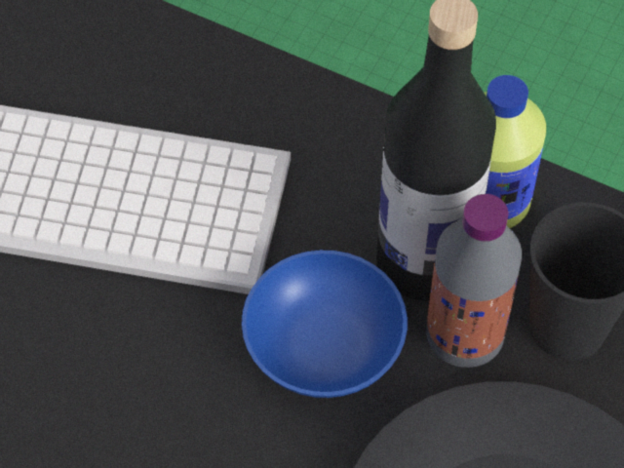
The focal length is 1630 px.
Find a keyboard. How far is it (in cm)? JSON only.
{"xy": [137, 199], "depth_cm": 128.5}
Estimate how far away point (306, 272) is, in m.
1.246
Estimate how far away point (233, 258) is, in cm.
125.7
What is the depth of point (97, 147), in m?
1.311
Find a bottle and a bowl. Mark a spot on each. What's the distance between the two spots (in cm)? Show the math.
Bottle: pixel (433, 151), depth: about 109.3 cm
Bowl: pixel (324, 323), depth: about 124.2 cm
Offset in the image plane: about 14.3 cm
Depth offset = 124.2 - 109.3 = 14.9 cm
Total distance = sqrt(offset in the image plane^2 + depth offset^2) = sqrt(14.3^2 + 14.9^2) = 20.7 cm
